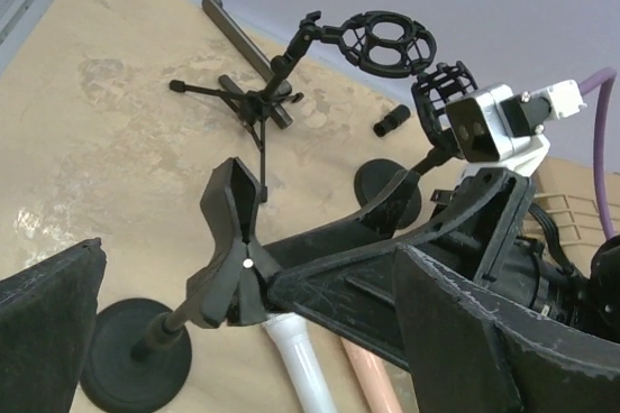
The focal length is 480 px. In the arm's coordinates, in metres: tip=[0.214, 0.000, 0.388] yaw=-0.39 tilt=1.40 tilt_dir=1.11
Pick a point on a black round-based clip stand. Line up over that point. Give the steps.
Black round-based clip stand: pixel (136, 367)
Going straight down, the gripper lands at: (109, 392)
Error right in the picture ≈ 0.022 m
Error up in the picture ≈ 0.023 m
Picture right, in the arm's axes = (cos(yaw), sin(yaw)) = (cos(-0.39), sin(-0.39)) = (0.925, -0.380)
Picture up, in the arm's axes = (-sin(yaw), cos(yaw)) = (0.380, 0.925)
Move = error right · picture right + error up · picture up = 0.022 · (0.925, -0.380) + 0.023 · (0.380, 0.925) = (0.029, 0.013) m
Goal = tip + move = (0.214, 0.000) + (0.029, 0.013) = (0.243, 0.013) m
Length of the move = √(0.029² + 0.013²) = 0.032 m
Lined up to begin with (within 0.02 m)? 0.032 ≥ 0.02, so no
